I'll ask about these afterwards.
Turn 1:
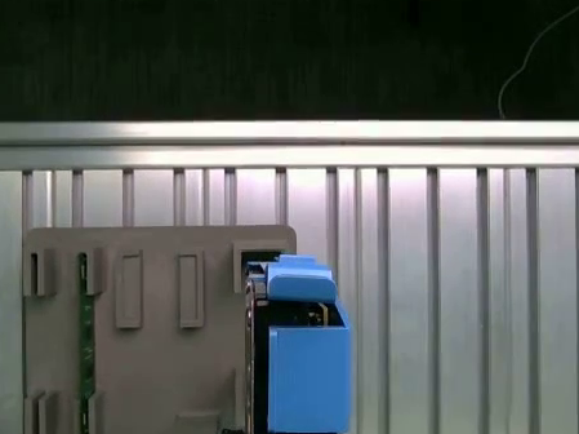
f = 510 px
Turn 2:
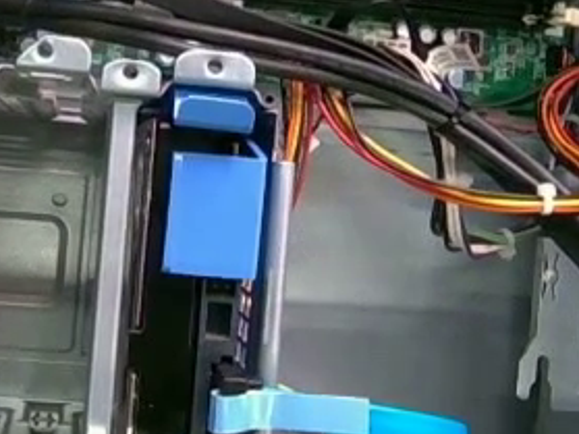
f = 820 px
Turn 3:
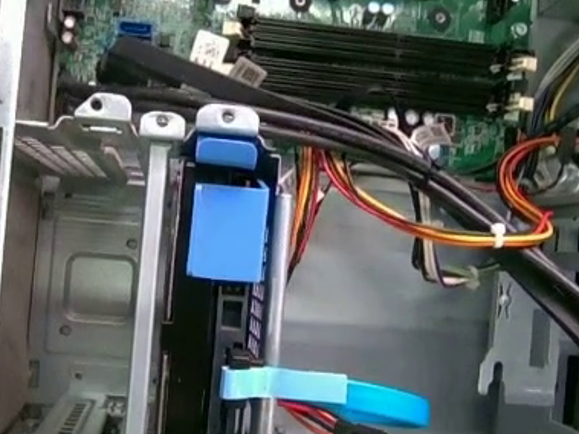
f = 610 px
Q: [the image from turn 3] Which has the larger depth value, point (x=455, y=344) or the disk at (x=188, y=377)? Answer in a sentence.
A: Of the two, point (x=455, y=344) and the disk at (x=188, y=377), the farther is point (x=455, y=344).
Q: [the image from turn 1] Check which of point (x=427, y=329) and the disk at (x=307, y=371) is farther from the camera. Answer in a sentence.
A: Checking point (x=427, y=329) against the disk at (x=307, y=371), the farther from the camera turns out to be point (x=427, y=329).
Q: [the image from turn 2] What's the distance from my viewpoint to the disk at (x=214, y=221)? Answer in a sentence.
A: Relative to the camera, the disk at (x=214, y=221) sits at a depth of 17.5 cm.
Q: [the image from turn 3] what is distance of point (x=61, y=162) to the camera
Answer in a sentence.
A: The camera's distance to point (x=61, y=162) comes out to 24.2 cm.
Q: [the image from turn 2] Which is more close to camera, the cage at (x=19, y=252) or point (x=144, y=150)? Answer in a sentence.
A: Between the cage at (x=19, y=252) and point (x=144, y=150), the one closer to the camera is point (x=144, y=150).
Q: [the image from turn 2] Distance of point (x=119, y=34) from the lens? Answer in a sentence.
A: Point (x=119, y=34) sits 23.9 cm from the camera.
